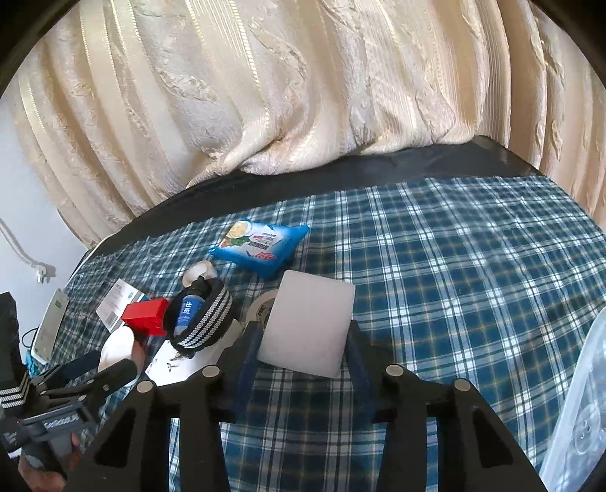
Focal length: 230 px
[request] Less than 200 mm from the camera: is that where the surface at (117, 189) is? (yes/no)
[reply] no
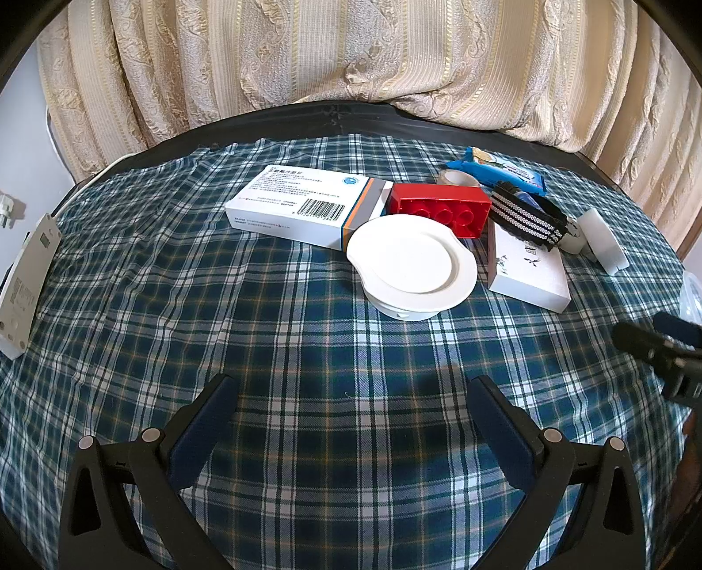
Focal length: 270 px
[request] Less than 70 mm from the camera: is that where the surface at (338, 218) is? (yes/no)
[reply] no
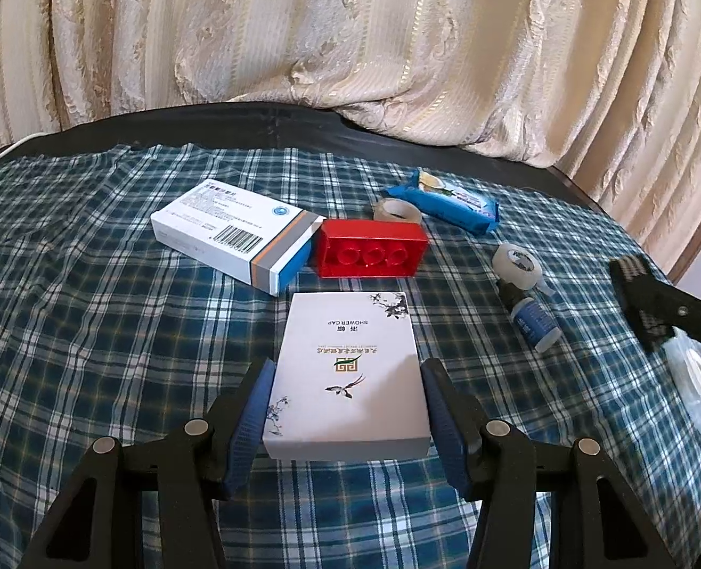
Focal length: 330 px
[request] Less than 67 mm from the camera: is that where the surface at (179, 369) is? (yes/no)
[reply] no
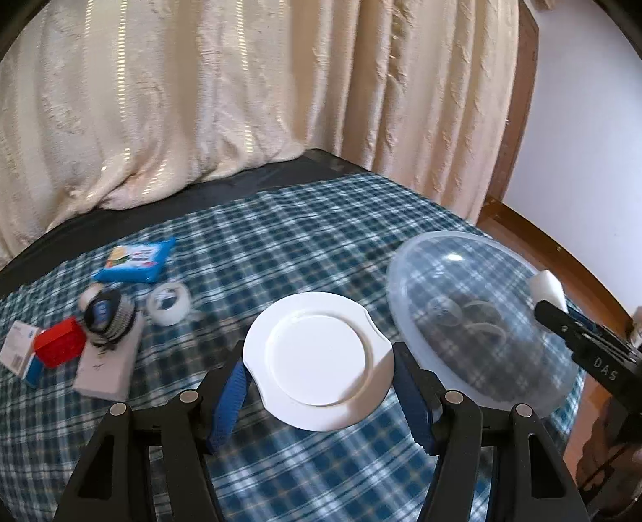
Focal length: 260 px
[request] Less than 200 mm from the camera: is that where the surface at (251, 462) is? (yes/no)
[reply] yes
